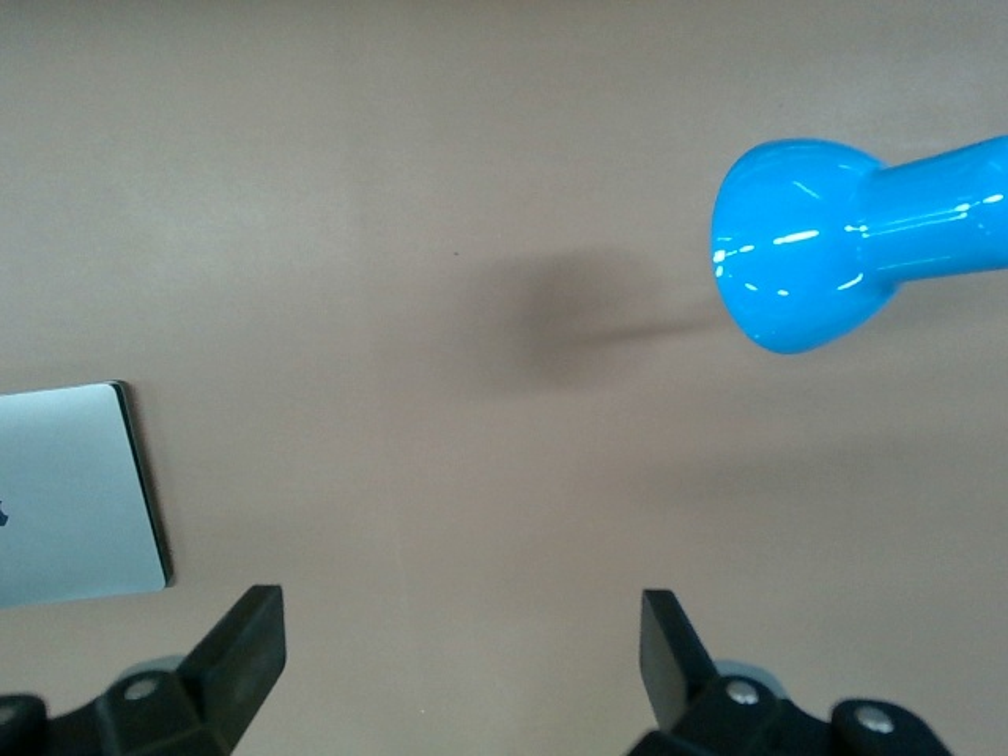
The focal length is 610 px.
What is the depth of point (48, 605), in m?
0.610
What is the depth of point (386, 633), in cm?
61.3
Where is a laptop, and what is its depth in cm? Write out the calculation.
Location: (79, 518)
Opposite edges: (63, 389), (86, 597)
Size in pixels = sqrt((86 - 63)**2 + (597 - 389)**2) = 209 px
Real size ~ 21.1 cm
Distance = focal length * real size / size in pixels = 610 * 21.1 / 209 = 61.6 cm
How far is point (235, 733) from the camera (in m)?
0.121
